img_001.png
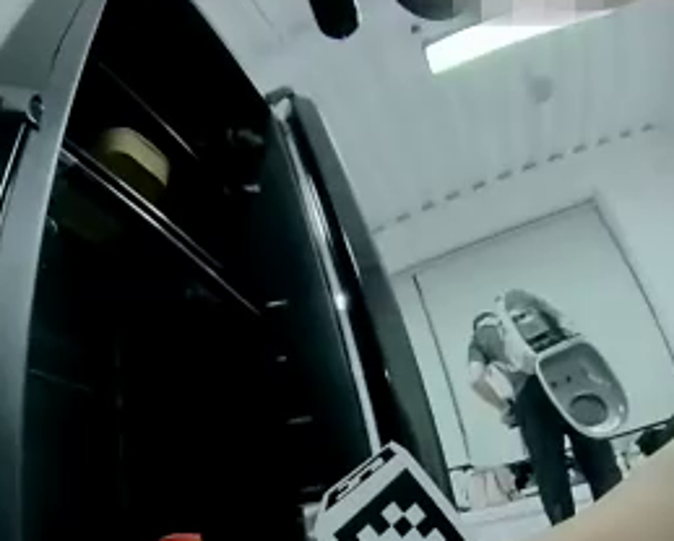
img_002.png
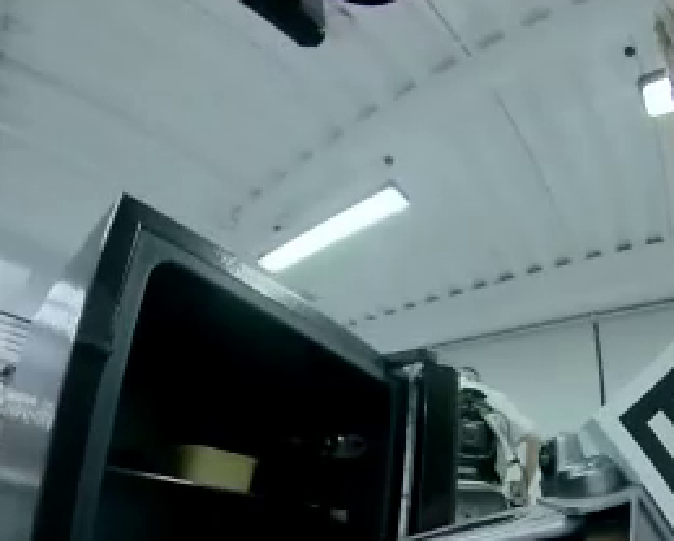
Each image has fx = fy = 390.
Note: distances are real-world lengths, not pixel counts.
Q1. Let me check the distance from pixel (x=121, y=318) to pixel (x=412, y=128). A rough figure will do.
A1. 2.3 metres

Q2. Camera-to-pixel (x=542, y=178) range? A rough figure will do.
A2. 2.5 metres

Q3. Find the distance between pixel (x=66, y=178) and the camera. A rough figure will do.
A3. 2.6 metres

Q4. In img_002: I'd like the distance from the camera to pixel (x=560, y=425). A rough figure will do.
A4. 2.8 metres

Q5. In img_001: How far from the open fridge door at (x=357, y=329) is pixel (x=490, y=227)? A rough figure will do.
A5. 3.5 metres

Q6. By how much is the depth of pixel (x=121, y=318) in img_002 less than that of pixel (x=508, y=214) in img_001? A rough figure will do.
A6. 3.4 metres

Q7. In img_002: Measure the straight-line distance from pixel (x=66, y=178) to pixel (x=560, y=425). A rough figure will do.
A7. 4.2 metres

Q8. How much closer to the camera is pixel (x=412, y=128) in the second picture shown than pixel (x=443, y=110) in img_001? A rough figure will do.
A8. 0.7 metres

